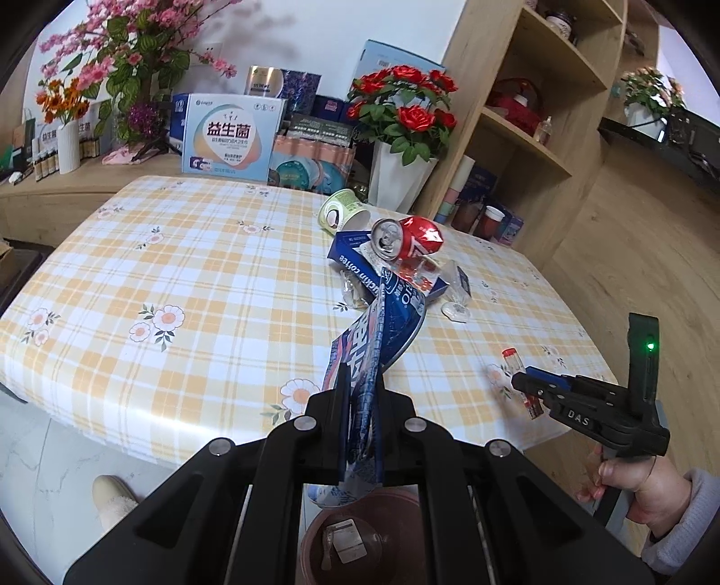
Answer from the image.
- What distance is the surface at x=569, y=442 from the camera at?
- About 60.9cm
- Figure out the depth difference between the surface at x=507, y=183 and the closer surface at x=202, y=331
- About 66.7cm
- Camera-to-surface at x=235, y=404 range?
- About 21.7cm
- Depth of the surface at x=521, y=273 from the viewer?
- About 67.6cm
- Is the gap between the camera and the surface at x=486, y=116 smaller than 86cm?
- Yes
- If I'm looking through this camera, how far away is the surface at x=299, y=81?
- About 58.9cm
